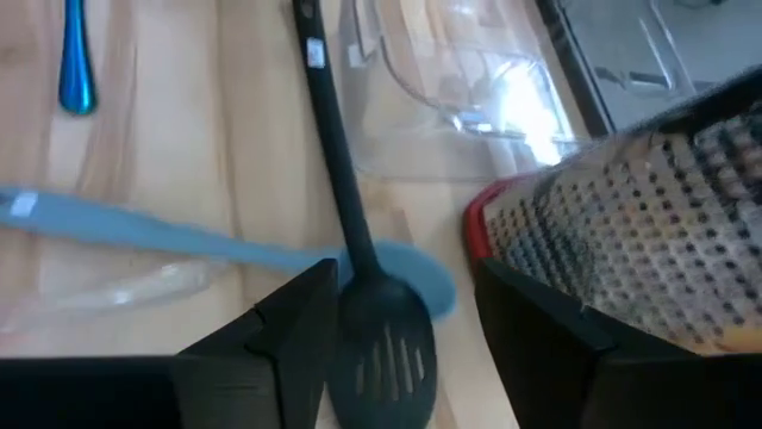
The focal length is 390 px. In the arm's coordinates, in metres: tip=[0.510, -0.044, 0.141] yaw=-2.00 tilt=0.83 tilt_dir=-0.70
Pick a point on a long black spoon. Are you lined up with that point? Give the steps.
Long black spoon: pixel (382, 374)
Where the gripper would land, going straight down: (329, 341)
Error right in the picture: about 0.030 m
Error up in the picture: about -0.019 m
Picture right, in the arm's axes = (cos(yaw), sin(yaw)) = (cos(-2.00), sin(-2.00)) = (-0.416, -0.909)
Picture up, in the arm's axes = (-sin(yaw), cos(yaw)) = (0.909, -0.416)
Move = error right * picture right + error up * picture up = 0.030 * (-0.416, -0.909) + (-0.019) * (0.909, -0.416) = (-0.030, -0.019) m
New position = tip + move = (0.510, -0.044) + (-0.030, -0.019) = (0.480, -0.063) m
Distance to move = sqrt((-0.030)^2 + (-0.019)^2) = 0.036 m
Lined up (within 0.02 m)? 0.036 >= 0.02, so no
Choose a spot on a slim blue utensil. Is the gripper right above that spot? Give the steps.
Slim blue utensil: pixel (77, 97)
Where the gripper would land, going straight down: (329, 341)
Error right in the picture: about -0.169 m
Error up in the picture: about 0.136 m
Picture right, in the arm's axes = (cos(yaw), sin(yaw)) = (cos(-2.00), sin(-2.00)) = (-0.416, -0.909)
Picture up, in the arm's axes = (-sin(yaw), cos(yaw)) = (0.909, -0.416)
Move = error right * picture right + error up * picture up = -0.169 * (-0.416, -0.909) + 0.136 * (0.909, -0.416) = (0.194, 0.097) m
New position = tip + move = (0.510, -0.044) + (0.194, 0.097) = (0.704, 0.053) m
Distance to move = sqrt(0.194^2 + 0.097^2) = 0.217 m
Lined up (within 0.02 m)? 0.217 >= 0.02, so no
